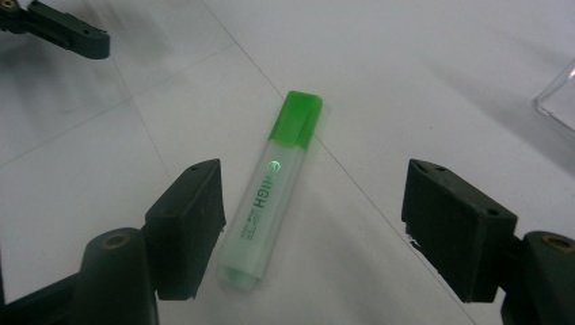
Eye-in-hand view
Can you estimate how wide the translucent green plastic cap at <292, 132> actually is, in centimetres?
2.2 centimetres.
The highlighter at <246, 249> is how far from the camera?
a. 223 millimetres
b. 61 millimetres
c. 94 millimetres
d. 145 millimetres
d
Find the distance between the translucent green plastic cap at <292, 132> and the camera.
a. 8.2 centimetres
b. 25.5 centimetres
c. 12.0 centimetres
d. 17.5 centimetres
d
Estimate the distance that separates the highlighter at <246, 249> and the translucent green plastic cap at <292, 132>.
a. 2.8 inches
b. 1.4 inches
a
